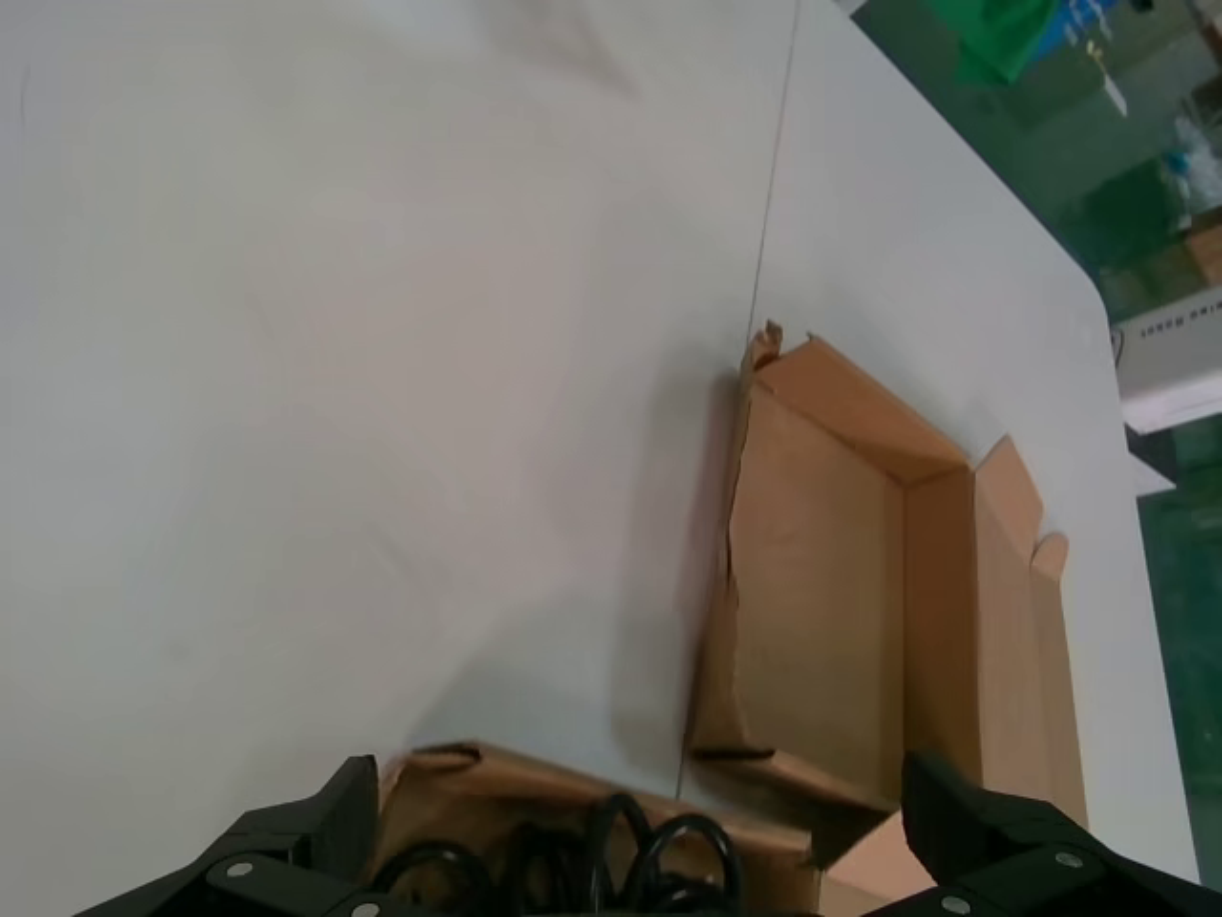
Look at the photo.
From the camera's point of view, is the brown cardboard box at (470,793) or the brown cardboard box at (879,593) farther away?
The brown cardboard box at (879,593).
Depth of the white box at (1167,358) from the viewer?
192.7 cm.
